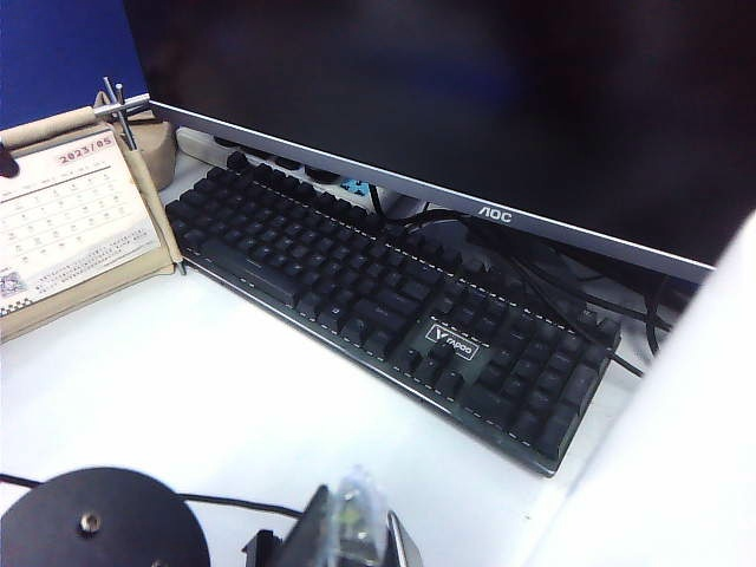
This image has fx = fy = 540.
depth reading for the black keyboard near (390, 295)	46.2 cm
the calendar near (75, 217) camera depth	45.5 cm
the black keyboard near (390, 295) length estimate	42.6 cm
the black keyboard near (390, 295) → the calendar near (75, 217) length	27.4 cm
